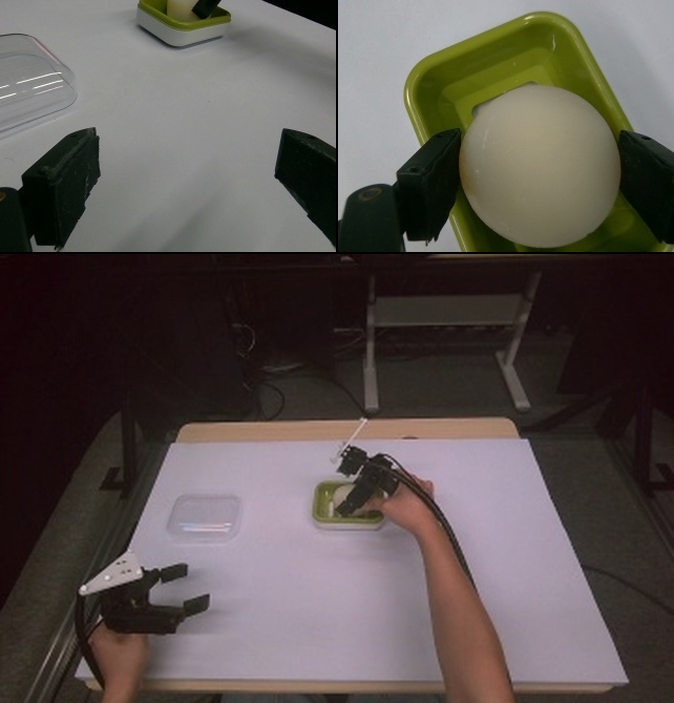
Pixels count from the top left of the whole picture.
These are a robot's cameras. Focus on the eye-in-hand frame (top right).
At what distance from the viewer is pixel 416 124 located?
10.8cm

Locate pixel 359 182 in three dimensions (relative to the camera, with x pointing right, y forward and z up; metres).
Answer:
(-0.089, 0.141, -0.034)

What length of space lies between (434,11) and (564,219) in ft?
0.507

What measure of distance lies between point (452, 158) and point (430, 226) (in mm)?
23

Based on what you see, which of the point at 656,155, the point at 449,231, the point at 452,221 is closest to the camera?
the point at 656,155

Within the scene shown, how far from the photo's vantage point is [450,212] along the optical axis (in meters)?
0.098

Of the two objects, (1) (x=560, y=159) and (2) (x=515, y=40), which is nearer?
(1) (x=560, y=159)

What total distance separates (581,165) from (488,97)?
7.6 centimetres

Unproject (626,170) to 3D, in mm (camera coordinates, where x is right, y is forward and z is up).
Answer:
(44, 81, -16)

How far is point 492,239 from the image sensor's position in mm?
111

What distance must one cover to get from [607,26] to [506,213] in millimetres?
137

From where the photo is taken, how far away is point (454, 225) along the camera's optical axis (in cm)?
9.9

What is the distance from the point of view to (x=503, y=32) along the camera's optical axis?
4.41 inches

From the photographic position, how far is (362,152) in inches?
5.69

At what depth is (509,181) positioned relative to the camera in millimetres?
74

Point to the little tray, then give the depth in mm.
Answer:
[430, 87], 119 mm

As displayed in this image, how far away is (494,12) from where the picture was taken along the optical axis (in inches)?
6.09

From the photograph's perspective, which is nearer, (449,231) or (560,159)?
(560,159)

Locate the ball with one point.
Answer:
[539, 167]
